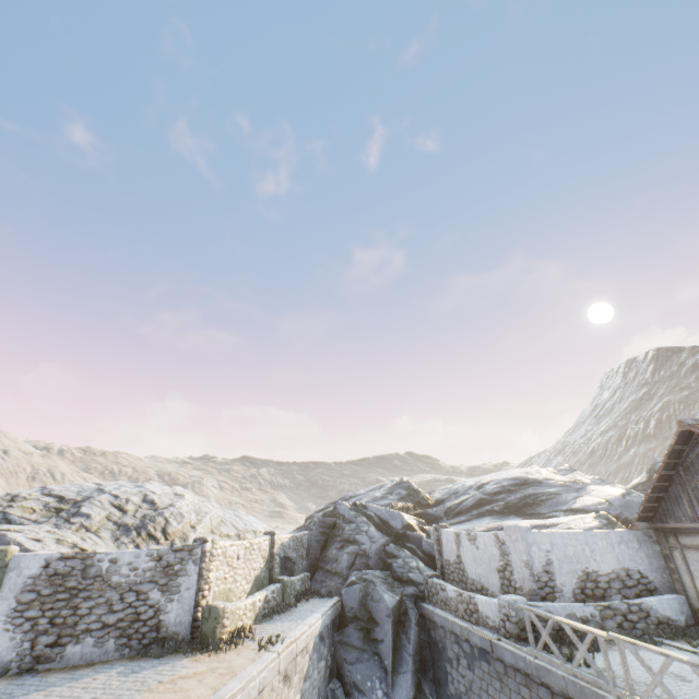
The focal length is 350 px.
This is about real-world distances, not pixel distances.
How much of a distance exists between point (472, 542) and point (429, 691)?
5924 millimetres

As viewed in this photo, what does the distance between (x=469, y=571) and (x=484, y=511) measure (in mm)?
11389

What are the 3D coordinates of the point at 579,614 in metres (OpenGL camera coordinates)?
(7.23, -8.32, -10.98)

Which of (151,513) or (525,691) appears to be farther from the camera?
(151,513)

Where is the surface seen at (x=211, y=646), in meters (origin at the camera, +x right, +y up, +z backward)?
(-4.28, -9.19, -10.84)

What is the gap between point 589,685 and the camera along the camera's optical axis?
802 centimetres

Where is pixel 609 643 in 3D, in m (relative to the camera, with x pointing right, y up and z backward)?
(7.78, -8.79, -10.44)

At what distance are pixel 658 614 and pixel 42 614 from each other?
753 inches

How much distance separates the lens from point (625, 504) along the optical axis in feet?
72.4

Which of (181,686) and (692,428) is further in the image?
(692,428)

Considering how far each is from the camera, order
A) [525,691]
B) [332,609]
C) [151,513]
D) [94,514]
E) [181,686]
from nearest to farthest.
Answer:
[181,686], [525,691], [332,609], [94,514], [151,513]

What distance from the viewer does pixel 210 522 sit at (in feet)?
75.9

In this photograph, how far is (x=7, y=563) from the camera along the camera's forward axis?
10.7 meters

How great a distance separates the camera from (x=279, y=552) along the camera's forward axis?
1883 centimetres

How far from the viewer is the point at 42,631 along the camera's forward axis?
10.5 m

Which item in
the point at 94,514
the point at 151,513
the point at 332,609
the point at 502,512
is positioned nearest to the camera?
the point at 332,609

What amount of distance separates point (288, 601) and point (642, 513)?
15.4 m

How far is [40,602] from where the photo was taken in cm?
1070

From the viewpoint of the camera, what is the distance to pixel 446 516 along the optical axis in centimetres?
2653

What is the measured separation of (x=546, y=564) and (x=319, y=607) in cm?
1023

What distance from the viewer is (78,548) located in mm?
14219

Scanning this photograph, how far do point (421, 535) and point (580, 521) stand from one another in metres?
7.96
